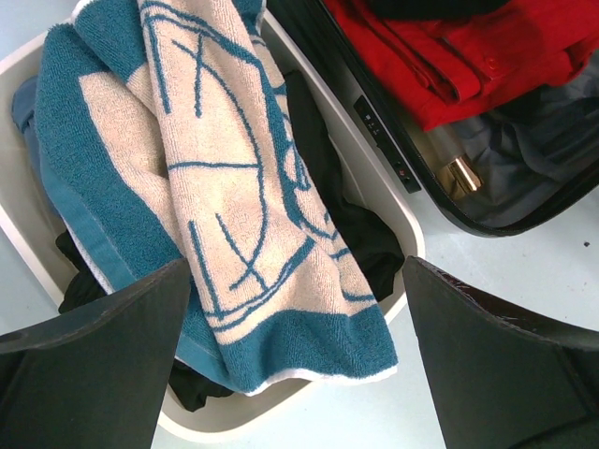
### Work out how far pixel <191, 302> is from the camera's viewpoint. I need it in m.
About 0.256m

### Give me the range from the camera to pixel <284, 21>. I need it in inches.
About 13.6in

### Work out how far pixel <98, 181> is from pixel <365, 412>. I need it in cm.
About 33.8cm

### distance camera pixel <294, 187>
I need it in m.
About 0.277m

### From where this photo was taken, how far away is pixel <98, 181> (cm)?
About 24.7cm

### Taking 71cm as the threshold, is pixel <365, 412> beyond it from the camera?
Nope

